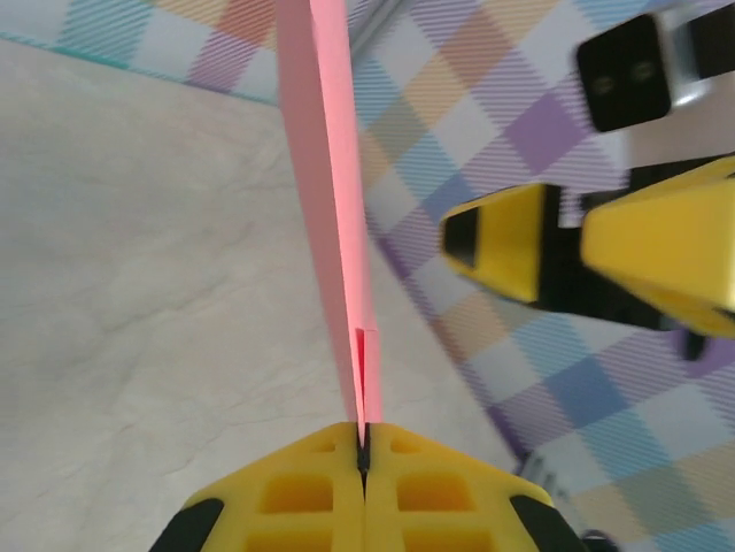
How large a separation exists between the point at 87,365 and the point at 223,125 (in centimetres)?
42.2

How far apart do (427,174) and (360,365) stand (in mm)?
729

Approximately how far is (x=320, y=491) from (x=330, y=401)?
427 mm

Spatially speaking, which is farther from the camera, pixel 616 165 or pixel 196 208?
pixel 616 165

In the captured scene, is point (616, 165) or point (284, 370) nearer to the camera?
point (284, 370)

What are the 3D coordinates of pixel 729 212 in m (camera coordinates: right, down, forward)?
(0.088, -0.015, 0.106)

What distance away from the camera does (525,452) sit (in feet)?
2.420

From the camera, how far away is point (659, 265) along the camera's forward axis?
0.372 ft

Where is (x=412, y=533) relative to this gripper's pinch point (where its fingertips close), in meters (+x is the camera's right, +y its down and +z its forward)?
(0.006, -0.003, -0.036)

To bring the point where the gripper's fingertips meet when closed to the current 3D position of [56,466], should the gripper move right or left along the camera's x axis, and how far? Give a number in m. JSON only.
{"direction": "left", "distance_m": 0.199}

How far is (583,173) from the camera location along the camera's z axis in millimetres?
649

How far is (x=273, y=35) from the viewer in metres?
0.698

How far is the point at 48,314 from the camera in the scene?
341 millimetres

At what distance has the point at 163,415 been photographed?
0.356 meters

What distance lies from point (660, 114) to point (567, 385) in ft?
1.961

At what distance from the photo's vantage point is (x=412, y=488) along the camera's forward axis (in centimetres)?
7.0

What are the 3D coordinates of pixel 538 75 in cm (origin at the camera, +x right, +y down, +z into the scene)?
(26.3, -30.0, 66.5)

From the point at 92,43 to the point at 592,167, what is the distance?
2.215 feet

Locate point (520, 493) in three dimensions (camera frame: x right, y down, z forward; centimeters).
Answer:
(2.2, 3.0, 6.3)

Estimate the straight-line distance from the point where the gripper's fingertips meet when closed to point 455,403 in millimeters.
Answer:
590

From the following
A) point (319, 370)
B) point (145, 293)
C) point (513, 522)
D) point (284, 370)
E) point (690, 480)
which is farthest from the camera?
point (690, 480)

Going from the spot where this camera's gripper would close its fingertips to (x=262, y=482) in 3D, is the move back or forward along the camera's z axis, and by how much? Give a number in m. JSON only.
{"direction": "back", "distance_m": 0.026}

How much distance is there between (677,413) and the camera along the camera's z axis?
0.621 m

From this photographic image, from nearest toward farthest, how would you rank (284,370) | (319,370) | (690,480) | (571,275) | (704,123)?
(704,123) → (571,275) → (284,370) → (319,370) → (690,480)

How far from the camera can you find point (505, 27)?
0.679 metres

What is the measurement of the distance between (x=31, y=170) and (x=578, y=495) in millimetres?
834

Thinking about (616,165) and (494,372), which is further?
(494,372)
